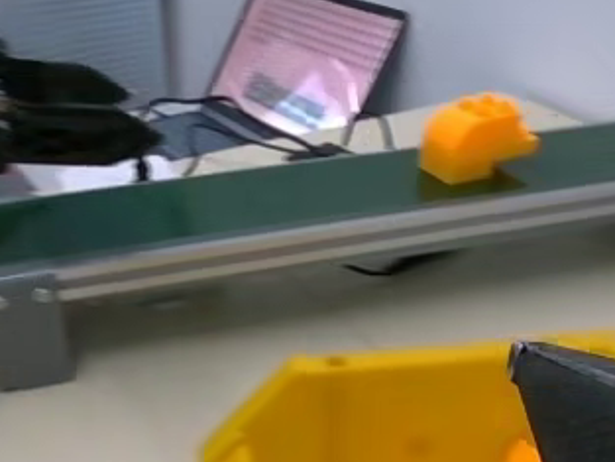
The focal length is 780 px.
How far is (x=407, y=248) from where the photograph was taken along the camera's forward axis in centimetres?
47.8

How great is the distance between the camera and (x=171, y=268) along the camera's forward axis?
16.72 inches

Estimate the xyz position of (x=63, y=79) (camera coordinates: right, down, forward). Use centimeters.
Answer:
(-12.9, -8.0, 40.2)

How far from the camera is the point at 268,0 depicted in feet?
4.076

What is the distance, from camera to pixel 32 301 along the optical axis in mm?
398

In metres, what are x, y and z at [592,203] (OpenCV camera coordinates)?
(0.172, -0.015, 0.516)

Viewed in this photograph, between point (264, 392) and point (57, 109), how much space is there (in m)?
0.183

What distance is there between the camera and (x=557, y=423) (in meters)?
0.098

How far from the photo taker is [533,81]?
35.59 inches

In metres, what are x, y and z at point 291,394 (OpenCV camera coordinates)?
(-0.007, 0.067, 0.318)

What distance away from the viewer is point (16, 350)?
15.85 inches

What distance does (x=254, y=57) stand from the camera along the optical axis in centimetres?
123.2

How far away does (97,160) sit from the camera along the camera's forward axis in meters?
0.404

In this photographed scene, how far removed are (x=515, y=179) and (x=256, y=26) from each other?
0.815m
